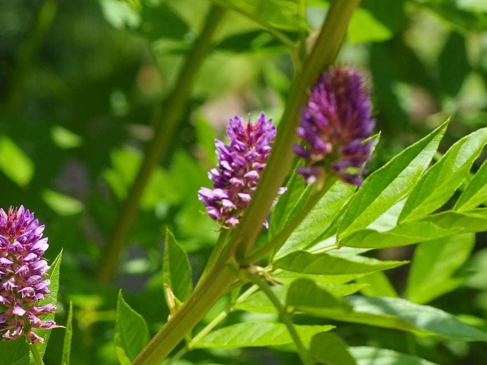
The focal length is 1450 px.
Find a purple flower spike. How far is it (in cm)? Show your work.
Location: (16, 274)
Edge pixels: (11, 208), (19, 337)
Span in pixels = √((19 − 11)² + (337 − 208)²) = 129 px
Physical span ≈ 3.6 cm
Depth = focal length × physical span ÷ span in pixels = 1450 × 3.6 ÷ 129 = 40.5 cm
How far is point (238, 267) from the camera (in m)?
0.402
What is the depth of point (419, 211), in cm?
42.3
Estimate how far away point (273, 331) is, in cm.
45.4
